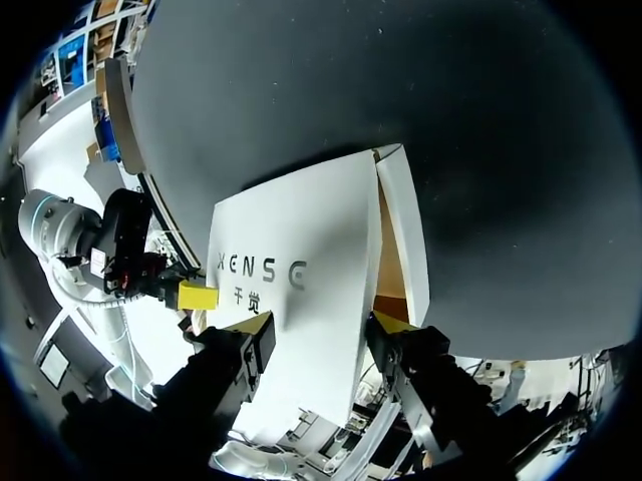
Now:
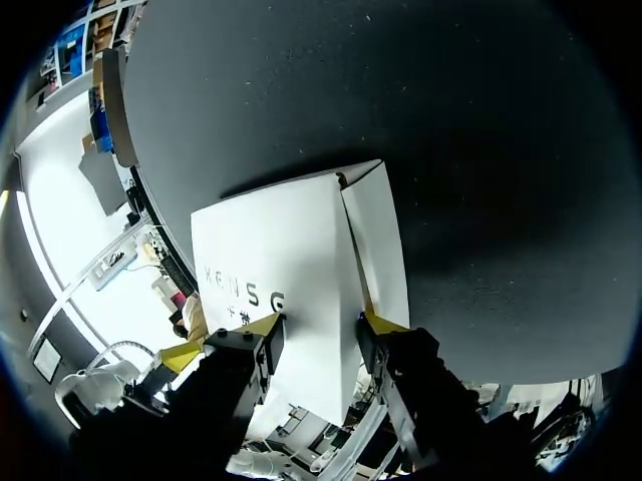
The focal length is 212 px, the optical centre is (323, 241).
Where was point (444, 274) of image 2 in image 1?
[458, 247]
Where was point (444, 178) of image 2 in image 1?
[453, 159]
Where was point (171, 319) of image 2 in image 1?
[179, 325]
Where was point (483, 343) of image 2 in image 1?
[497, 317]
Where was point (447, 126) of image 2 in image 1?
[452, 116]
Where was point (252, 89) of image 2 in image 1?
[277, 87]
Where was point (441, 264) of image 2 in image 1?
[455, 237]
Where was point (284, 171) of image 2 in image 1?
[308, 161]
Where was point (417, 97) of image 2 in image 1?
[426, 93]
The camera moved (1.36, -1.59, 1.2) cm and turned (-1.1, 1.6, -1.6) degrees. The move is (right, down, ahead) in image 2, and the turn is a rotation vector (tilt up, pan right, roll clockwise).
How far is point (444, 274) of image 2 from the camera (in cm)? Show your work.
Same point in image 1: (458, 247)
Lens distortion: too large to triangulate
Depth ~ 11.4 cm
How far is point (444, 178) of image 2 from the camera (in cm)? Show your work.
Same point in image 1: (453, 159)
Lens distortion: too large to triangulate
Depth ~ 8.6 cm
